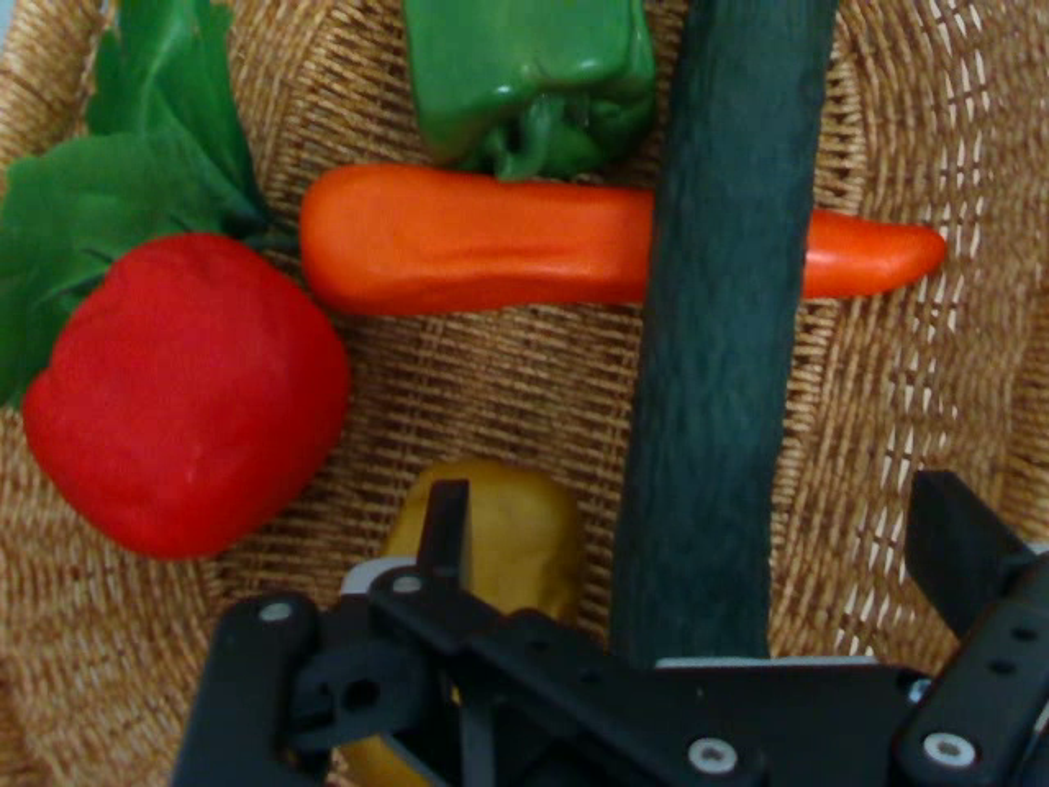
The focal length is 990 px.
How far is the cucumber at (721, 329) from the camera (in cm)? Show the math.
Actual size ≈ 3.4 cm
Edges: (645, 321), (793, 338)
Size in the image = sqrt((793 - 645)^2 + (338 - 321)^2) = 149 px
Depth = focal length * actual size / size in the image = 990 * 3.4 / 149 = 22.6 cm
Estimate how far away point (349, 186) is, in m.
0.265
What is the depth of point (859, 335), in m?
0.285
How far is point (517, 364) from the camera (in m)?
0.294
